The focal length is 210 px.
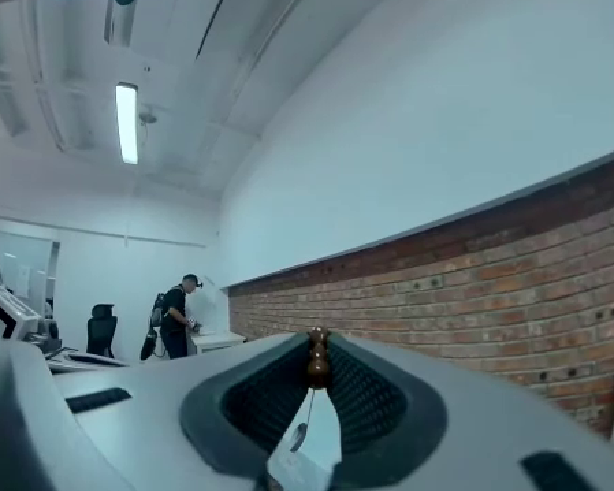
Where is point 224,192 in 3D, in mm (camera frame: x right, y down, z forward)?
(-1408, -901, 3336)

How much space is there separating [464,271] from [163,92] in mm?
2736

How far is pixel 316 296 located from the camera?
1396 millimetres

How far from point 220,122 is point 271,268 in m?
1.747

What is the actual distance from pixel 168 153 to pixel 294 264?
2.503m

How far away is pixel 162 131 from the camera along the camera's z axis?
2011 mm

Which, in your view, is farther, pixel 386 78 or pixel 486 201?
pixel 386 78

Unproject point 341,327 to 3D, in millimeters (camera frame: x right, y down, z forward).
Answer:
(202, 495, 1186)

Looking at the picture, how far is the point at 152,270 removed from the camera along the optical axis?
2.656 metres

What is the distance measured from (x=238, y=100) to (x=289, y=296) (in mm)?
1945

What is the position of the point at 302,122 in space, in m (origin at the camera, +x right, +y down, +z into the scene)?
(-0.040, -0.980, 1.486)

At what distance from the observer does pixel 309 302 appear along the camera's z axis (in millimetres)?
1449

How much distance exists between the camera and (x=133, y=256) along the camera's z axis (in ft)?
8.295

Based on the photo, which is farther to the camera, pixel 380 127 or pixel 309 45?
pixel 309 45

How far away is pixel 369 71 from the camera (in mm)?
949

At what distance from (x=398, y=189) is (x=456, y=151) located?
27.5cm

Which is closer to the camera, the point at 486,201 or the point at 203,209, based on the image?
the point at 486,201

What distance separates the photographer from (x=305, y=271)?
1.525 metres

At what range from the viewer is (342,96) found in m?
1.130

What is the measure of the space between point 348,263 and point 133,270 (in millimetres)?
3040

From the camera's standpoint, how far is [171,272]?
110.73 inches

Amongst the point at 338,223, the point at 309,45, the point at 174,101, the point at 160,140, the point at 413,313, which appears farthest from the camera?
the point at 160,140

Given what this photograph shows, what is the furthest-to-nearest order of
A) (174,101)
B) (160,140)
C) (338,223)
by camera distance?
(160,140)
(174,101)
(338,223)
